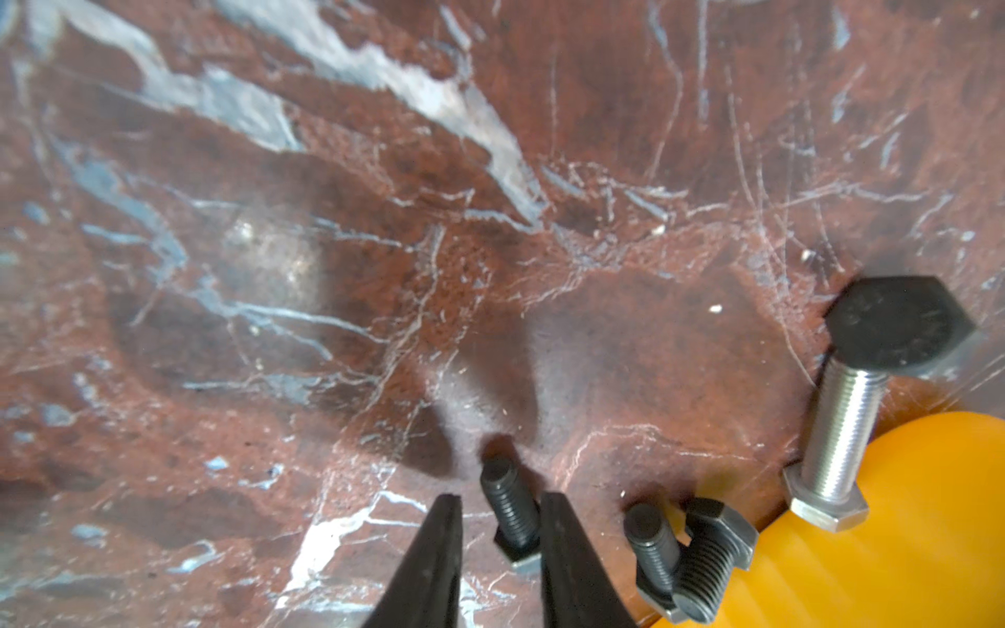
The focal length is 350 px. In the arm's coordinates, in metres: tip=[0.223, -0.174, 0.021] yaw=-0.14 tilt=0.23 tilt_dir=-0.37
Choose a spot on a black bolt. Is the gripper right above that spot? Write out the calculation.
Black bolt: at (511, 511)
Where the gripper would land: (498, 503)
Gap right in the picture ≈ 0.003 m
Gap up in the picture ≈ -0.003 m
Picture right, in the arm's axes = (cos(yaw), sin(yaw)) = (cos(-0.14), sin(-0.14)) = (0.990, -0.140)
Picture up, in the arm's axes = (-sin(yaw), cos(yaw)) = (0.140, 0.990)
Move = gap right × picture right + gap up × picture up = 0.003 × (0.990, -0.140) + (-0.003) × (0.140, 0.990) = (0.003, -0.003) m
Goal = tip + move = (0.223, -0.174) + (0.003, -0.003) = (0.226, -0.177) m
Length of the move = √(0.003² + (-0.003)²) = 0.004 m
Lined up (within 0.02 m)? 0.004 < 0.02, so yes
